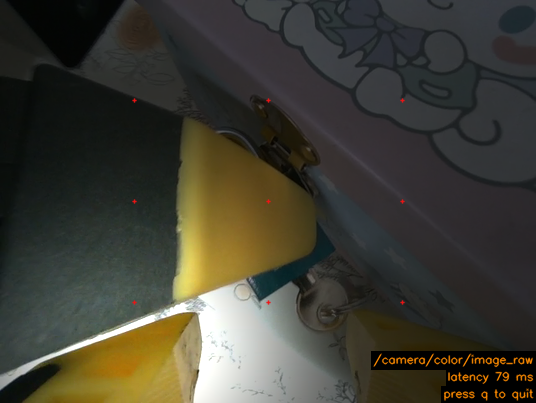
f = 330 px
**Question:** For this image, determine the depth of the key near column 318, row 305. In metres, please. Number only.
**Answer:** 0.145

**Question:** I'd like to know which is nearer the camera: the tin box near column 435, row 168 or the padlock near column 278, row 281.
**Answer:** tin box

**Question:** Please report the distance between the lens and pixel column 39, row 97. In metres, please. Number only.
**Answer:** 0.064

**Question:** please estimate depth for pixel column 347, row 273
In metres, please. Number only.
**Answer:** 0.147

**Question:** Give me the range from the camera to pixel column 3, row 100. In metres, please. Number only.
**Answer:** 0.065

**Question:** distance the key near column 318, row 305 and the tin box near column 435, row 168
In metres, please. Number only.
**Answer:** 0.101

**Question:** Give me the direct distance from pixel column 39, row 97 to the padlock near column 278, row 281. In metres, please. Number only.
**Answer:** 0.067

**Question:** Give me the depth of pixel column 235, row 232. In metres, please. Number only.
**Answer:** 0.065

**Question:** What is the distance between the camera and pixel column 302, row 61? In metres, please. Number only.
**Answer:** 0.073

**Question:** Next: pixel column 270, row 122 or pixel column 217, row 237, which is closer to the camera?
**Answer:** pixel column 217, row 237

